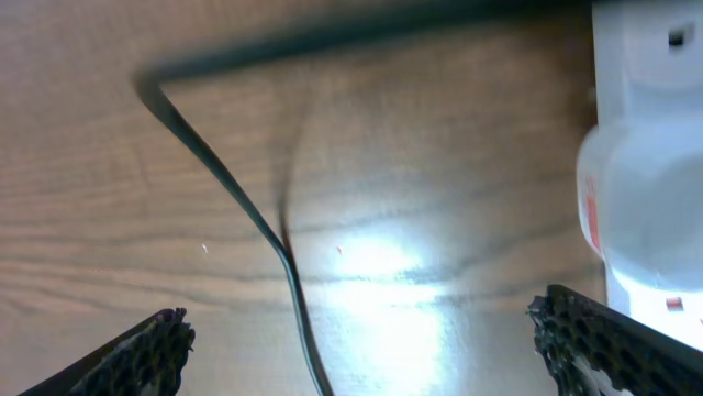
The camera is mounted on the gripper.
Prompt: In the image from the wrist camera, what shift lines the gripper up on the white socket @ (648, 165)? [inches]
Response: The alignment correction needed for the white socket @ (648, 165) in the gripper frame is 3 inches to the right and 2 inches up.

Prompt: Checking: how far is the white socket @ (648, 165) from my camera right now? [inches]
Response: Along the camera's viewing axis, the white socket @ (648, 165) is 4 inches out.

